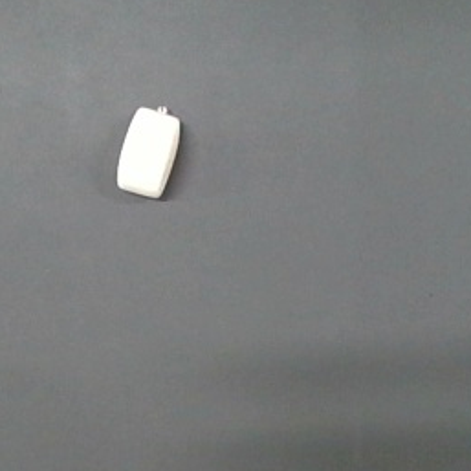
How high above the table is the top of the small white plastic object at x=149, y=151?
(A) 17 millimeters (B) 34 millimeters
B
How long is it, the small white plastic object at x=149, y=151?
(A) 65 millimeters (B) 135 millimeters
A
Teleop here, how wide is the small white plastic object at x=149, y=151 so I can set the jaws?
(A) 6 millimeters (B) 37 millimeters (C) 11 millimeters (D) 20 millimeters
B
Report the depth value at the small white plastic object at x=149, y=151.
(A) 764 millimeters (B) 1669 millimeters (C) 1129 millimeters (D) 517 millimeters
D
